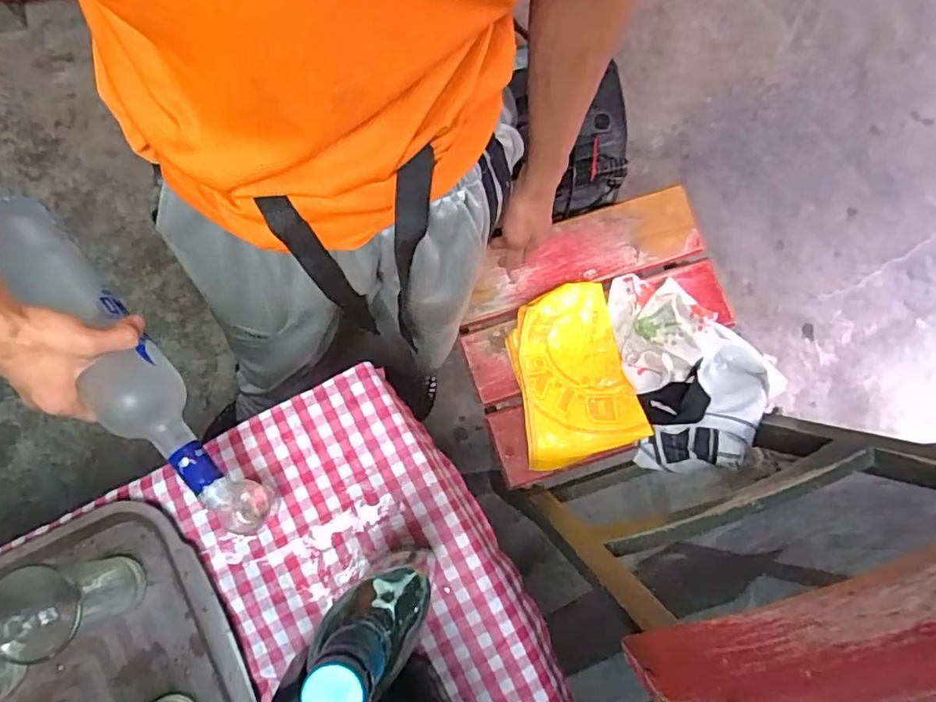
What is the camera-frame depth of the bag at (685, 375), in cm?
83.8
